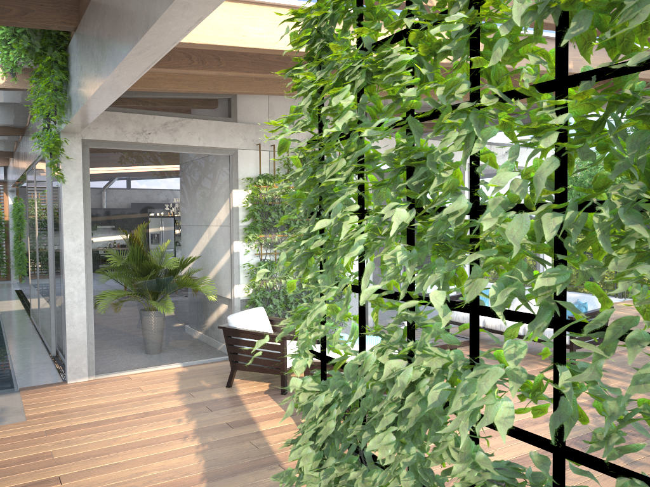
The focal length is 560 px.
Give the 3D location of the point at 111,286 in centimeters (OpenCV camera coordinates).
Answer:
(-241, 48, 636)

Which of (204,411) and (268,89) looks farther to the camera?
(268,89)

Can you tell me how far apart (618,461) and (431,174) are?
375cm

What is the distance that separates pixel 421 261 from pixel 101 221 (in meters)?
5.72

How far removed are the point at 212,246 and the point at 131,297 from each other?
1.14 meters

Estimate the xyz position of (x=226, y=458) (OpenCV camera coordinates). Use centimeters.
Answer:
(-72, 158, 412)

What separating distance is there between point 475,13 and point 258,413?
15.0 feet

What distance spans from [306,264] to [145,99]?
217 inches

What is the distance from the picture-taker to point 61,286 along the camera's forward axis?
706 cm

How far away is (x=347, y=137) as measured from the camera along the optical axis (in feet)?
5.06

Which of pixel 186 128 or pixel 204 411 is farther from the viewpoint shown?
pixel 186 128

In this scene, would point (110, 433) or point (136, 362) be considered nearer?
point (110, 433)

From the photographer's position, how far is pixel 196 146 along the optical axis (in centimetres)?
678

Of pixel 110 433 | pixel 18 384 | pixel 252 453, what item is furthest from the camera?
pixel 18 384

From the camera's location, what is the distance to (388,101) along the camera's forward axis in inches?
328

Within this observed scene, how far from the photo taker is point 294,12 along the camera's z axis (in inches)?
63.5

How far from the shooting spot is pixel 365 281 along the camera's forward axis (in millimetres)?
1291

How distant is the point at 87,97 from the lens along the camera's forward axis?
446 centimetres

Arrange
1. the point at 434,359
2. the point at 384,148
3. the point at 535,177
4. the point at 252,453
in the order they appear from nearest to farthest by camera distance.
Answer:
1. the point at 535,177
2. the point at 434,359
3. the point at 252,453
4. the point at 384,148

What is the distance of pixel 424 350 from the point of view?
1.24 meters

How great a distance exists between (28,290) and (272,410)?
39.8 feet

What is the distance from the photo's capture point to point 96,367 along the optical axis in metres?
6.30

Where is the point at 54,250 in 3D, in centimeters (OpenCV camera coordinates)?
(-365, 9, 761)
